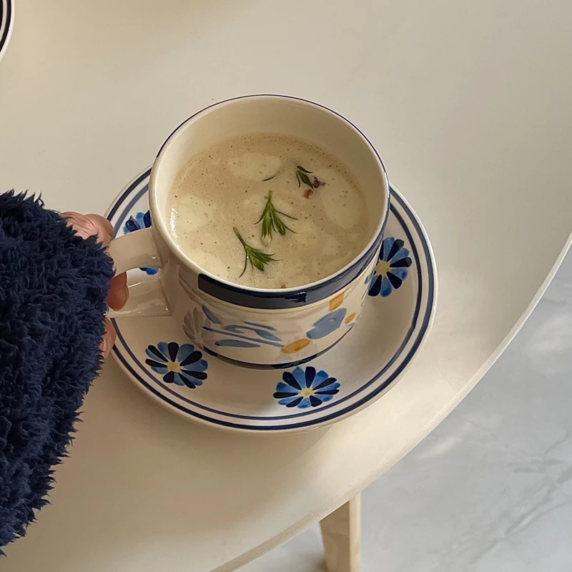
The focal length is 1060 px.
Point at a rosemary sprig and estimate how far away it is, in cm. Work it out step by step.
Pixel: (272, 220)
Edges: (268, 191), (271, 239)
Size in the image = √((271 - 268)² + (239 - 191)²) = 48 px
Actual size ≈ 2.0 cm
Distance = focal length · actual size / size in the image = 1060 · 2.0 / 48 = 44.2 cm
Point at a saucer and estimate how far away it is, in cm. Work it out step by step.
Pixel: (298, 380)
Edges: (121, 366), (430, 323)
Size in the image = √((430 - 121)² + (366 - 323)²) = 312 px
Actual size ≈ 13.2 cm
Distance = focal length · actual size / size in the image = 1060 · 13.2 / 312 = 44.8 cm
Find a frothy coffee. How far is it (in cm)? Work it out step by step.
Pixel: (271, 196)
Edges: (168, 201), (368, 222)
Size in the image = √((368 - 168)² + (222 - 201)²) = 201 px
Actual size ≈ 8.5 cm
Distance = focal length · actual size / size in the image = 1060 · 8.5 / 201 = 44.8 cm
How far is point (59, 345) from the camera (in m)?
0.39
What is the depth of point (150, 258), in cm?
41.5
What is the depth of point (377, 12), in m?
0.55
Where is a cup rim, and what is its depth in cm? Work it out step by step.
Pixel: (241, 287)
Edges: (149, 184), (382, 229)
Size in the image = √((382 - 149)² + (229 - 184)²) = 237 px
Actual size ≈ 8.9 cm
Distance = focal length · actual size / size in the image = 1060 · 8.9 / 237 = 39.8 cm
